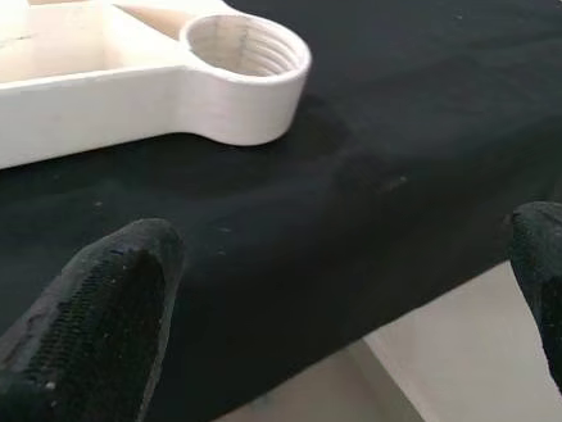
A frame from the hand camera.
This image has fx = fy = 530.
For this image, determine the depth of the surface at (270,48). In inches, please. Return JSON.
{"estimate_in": 9.7}

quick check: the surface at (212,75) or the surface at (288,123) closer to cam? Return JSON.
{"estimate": "surface at (212,75)"}

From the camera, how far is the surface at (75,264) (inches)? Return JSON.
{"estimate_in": 3.1}

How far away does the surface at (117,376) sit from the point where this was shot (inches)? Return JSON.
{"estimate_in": 2.9}

